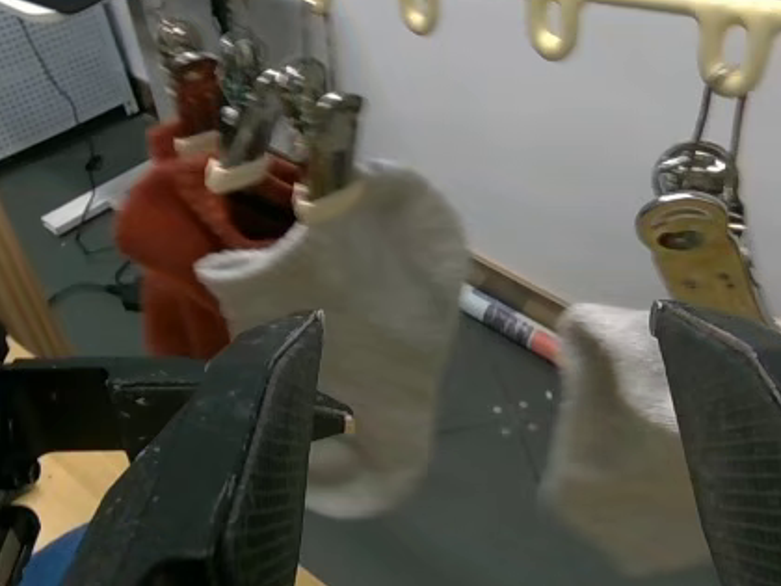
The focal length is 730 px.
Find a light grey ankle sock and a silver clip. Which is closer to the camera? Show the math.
Light grey ankle sock: pixel (376, 259), depth ~ 27.1 cm
Silver clip: pixel (698, 244), depth ~ 19.1 cm
Depths: 19.1 < 27.1
Answer: silver clip
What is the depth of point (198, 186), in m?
0.27
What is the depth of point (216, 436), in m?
0.07
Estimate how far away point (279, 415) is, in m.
0.08
